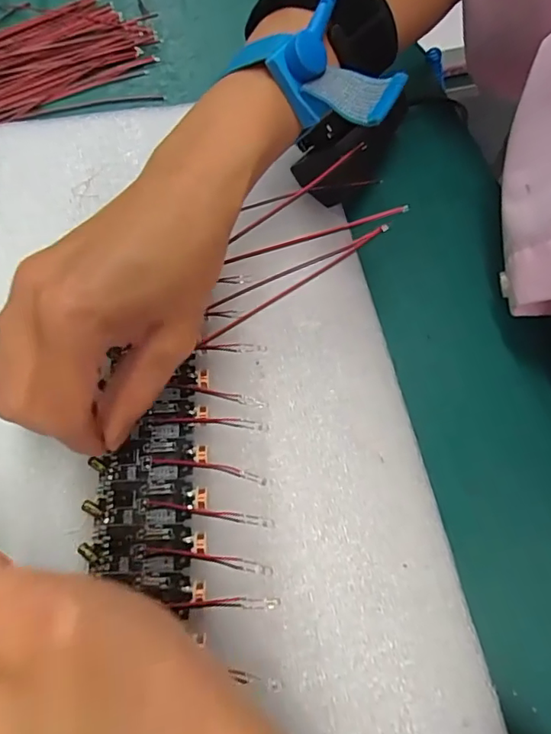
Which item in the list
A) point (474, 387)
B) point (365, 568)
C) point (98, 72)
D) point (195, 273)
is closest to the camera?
point (195, 273)

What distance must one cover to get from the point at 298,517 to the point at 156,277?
104 millimetres

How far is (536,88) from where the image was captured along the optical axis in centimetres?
21.0

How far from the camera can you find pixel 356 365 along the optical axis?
231 millimetres

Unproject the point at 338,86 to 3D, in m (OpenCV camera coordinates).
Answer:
(0.023, -0.107, 0.189)

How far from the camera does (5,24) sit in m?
0.326

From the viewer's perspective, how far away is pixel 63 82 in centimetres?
30.6

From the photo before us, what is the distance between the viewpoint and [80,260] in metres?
0.159

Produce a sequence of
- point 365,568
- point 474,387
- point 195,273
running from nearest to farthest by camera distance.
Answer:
point 195,273
point 365,568
point 474,387

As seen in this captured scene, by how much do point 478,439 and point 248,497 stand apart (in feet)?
0.328

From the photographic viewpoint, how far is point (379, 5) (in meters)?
0.208

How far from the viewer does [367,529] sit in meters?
0.207

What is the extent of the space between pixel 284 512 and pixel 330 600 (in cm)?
3.2

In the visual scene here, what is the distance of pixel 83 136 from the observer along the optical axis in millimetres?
275

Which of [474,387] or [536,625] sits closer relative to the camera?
[536,625]

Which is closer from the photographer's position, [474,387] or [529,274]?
[529,274]

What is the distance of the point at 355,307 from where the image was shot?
240 millimetres

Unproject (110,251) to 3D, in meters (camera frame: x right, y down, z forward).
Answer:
(-0.054, -0.039, 0.162)

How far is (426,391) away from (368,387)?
0.030 metres

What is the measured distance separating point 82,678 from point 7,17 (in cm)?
40.8

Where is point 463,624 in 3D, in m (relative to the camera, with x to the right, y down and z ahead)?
(0.061, 0.083, 0.196)

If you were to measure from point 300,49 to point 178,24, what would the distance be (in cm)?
20.6

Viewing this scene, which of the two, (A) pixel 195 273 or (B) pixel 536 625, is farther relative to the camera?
(B) pixel 536 625
